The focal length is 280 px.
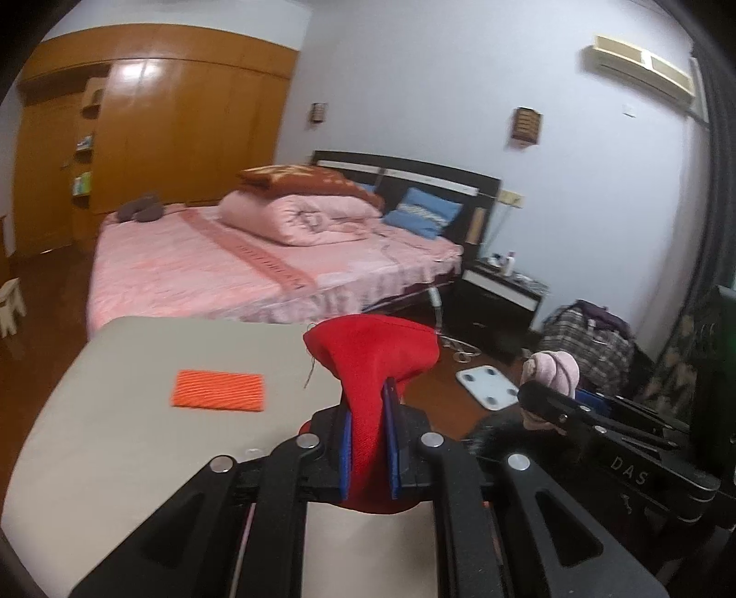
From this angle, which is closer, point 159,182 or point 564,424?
point 564,424

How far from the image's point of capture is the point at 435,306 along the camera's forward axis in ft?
5.007

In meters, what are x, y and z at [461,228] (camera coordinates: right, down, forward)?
(0.638, -0.584, 1.802)

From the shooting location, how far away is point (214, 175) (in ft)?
8.594

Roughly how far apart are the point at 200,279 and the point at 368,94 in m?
2.389

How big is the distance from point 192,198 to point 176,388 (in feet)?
10.347

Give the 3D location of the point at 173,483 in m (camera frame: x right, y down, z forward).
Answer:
(-0.210, 0.184, 0.209)

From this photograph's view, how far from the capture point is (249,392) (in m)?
0.346

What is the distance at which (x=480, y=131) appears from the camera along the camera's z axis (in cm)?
158.4

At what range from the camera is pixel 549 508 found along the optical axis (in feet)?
0.144

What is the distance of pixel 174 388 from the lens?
0.309 metres

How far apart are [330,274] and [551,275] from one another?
1429mm

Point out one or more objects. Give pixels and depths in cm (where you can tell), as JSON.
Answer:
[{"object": "red cloth", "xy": [373, 364], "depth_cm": 11.1}, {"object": "beige table", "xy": [138, 442]}]

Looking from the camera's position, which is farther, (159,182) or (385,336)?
(159,182)

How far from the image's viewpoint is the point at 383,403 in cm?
9.7

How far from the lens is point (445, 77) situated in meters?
1.583

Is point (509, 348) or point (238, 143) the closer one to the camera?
point (509, 348)

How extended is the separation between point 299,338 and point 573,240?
5.765ft
